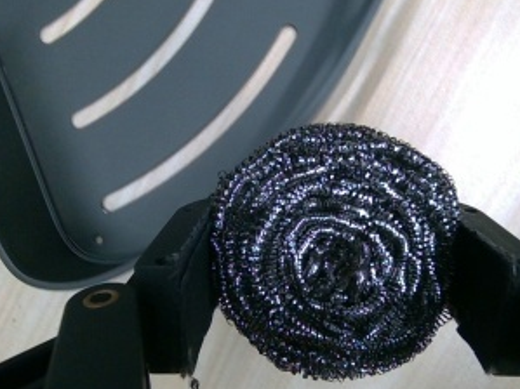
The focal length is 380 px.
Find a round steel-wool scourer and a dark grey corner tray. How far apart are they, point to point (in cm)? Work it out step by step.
Round steel-wool scourer: pixel (336, 210), depth ≈ 7.8 cm
Dark grey corner tray: pixel (14, 84), depth ≈ 17.2 cm
Gap across the image ≈ 14.8 cm
Depth gap = 17.2 − 7.8 = 9.4 cm
Straight-line distance = √(gap across the image² + depth gap²) = √(14.8² + 9.4²) = 17.5 cm
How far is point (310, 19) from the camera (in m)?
0.17
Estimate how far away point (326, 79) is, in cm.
16.7
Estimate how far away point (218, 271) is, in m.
0.08
